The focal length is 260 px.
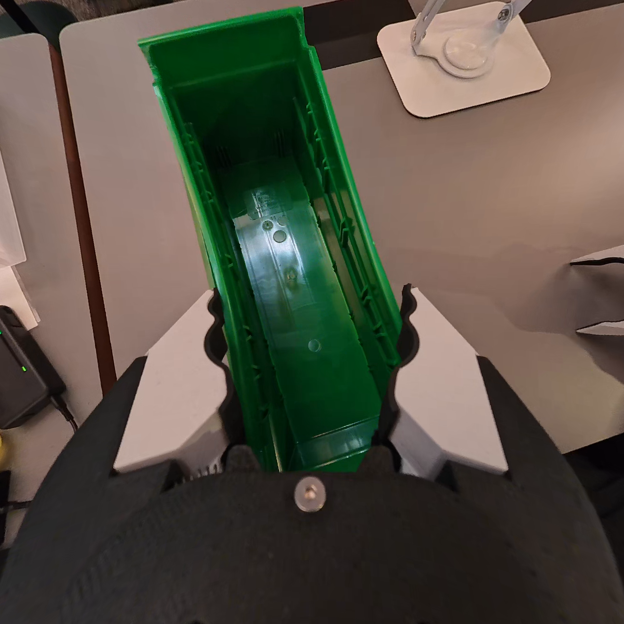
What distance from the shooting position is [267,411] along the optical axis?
159 mm

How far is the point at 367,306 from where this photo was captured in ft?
0.589

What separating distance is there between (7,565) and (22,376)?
34.0 cm

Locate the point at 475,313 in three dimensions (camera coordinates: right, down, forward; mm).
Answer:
(200, 1, 320)

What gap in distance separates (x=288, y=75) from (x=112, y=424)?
25.1 centimetres

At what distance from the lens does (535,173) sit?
0.357 meters

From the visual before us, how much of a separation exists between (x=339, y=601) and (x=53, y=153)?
526 mm

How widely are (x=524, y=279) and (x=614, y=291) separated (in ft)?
0.368

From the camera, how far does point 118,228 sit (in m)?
0.332

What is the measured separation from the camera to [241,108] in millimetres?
213

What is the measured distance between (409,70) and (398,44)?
4.8 cm

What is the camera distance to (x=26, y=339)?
29.2cm

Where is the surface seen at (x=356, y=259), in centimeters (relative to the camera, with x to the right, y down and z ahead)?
(3.0, -3.5, 17.7)

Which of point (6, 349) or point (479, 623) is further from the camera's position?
point (6, 349)

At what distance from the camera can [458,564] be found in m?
0.041

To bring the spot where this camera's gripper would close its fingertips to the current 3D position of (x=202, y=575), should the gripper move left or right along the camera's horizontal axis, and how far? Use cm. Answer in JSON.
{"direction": "left", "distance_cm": 1.7}

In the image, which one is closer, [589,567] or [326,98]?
[589,567]

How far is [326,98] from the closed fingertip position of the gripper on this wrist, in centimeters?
12.1

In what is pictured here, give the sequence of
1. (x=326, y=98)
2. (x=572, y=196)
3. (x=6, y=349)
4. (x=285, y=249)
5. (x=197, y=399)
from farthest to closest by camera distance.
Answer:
(x=572, y=196), (x=6, y=349), (x=285, y=249), (x=326, y=98), (x=197, y=399)

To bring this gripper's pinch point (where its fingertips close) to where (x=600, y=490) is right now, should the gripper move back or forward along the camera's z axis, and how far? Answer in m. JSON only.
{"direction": "forward", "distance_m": 0.143}

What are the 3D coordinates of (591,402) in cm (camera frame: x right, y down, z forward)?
(32.2, 10.5, 30.1)

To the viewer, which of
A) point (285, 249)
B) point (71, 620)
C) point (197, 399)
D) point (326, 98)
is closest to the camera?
point (71, 620)

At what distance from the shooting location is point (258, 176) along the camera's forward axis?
0.256 meters

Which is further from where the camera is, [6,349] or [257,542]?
[6,349]

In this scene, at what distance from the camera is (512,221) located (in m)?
0.343

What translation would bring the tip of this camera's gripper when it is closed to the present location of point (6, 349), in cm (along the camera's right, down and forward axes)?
(-32.3, 5.5, 12.6)

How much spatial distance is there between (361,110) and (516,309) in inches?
13.38
